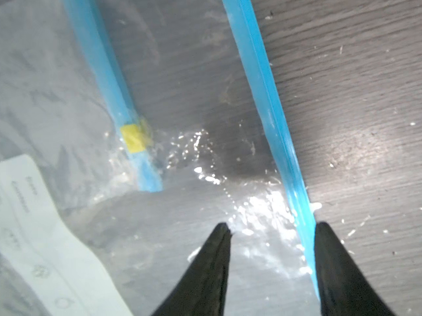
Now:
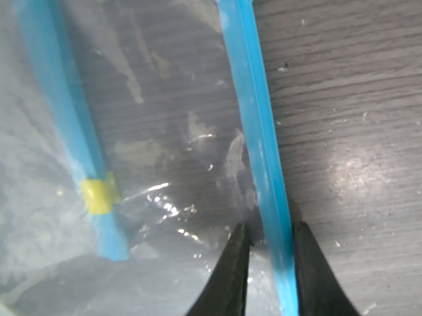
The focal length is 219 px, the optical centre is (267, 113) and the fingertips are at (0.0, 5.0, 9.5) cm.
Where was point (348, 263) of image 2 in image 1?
[342, 181]
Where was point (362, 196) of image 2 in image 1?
[347, 121]
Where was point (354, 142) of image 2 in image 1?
[335, 74]
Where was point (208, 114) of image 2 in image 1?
[214, 63]
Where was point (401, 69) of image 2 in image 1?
[368, 5]
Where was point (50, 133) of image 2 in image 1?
[97, 91]
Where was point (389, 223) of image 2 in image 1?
[372, 142]
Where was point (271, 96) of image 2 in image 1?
[264, 43]
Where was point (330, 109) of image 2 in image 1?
[311, 47]
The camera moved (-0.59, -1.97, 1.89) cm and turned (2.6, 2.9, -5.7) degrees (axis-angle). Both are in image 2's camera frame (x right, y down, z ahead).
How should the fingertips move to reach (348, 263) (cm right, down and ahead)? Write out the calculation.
Same point in image 1: (342, 181)
Lens distortion: small
With the camera's turn undone = (342, 181) rotated by (-2.6, -2.9, 5.7) degrees = (323, 198)
Parallax in y = 198 - 263 = -65 px
Pixels from centre = 198 - 113 = 85 px
Depth = (focal length · move down - pixels from centre · move ahead) / parallax = (219 · (-1.97) - 85 · 1.89) / (-65) = (-431.43 - 160.65) / (-65) = -592.08 / (-65) = 9.1 cm
Right of the camera ≈ 3.3 cm
Down from the camera ≈ 5.9 cm
From the fingertips = (right, down, depth) - fingertips = (3.3, 5.9, 9.1) - (0.0, 5.0, 9.5) = (3.3, 0.9, -0.4) cm
Would closing now pinch that exact spot? maybe
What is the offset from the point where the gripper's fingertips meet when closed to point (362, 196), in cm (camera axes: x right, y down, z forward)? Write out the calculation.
Same point in image 1: (347, 121)
Lens distortion: small
With the camera's turn undone = (347, 121) rotated by (-2.6, -2.9, 5.7) degrees = (333, 138)
Parallax in y = 138 - 196 = -58 px
Pixels from centre = 138 - 113 = 25 px
Depth = (focal length · move down - pixels from centre · move ahead) / parallax = (219 · (-1.97) - 25 · 1.89) / (-58) = (-431.43 - 47.25) / (-58) = -478.68 / (-58) = 8.3 cm
Right of the camera = (x - centre x) · depth / focal length = (362 - 267) · 8.3 / 219 = 3.6 cm
Down from the camera = (y - centre y) · depth / focal length = (196 - 113) · 8.3 / 219 = 3.1 cm
From the fingertips = (right, down, depth) - fingertips = (3.6, 3.1, 8.3) - (0.0, 5.0, 9.5) = (3.6, -1.9, -1.2) cm
Would closing now pinch that exact spot? no
